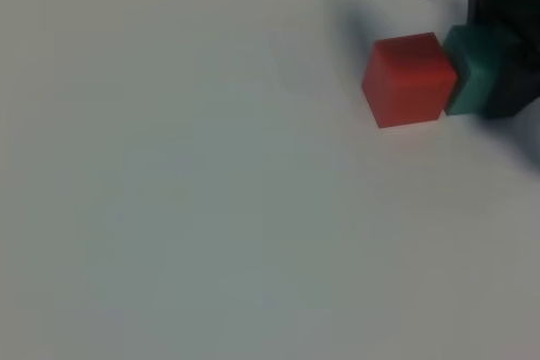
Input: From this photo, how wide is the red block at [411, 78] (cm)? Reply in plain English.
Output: A grasp on the red block at [411, 78] requires a jaw opening of about 5.8 centimetres.
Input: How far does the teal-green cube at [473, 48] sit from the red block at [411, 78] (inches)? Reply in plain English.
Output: A string stretched from the red block at [411, 78] to the teal-green cube at [473, 48] would measure 1.6 inches.
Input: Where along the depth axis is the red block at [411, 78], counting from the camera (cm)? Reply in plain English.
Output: Along the camera's viewing axis, the red block at [411, 78] is 39.0 centimetres out.
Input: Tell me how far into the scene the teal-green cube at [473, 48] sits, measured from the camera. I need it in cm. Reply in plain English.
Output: Measured from the camera, the teal-green cube at [473, 48] is 38.9 centimetres away.
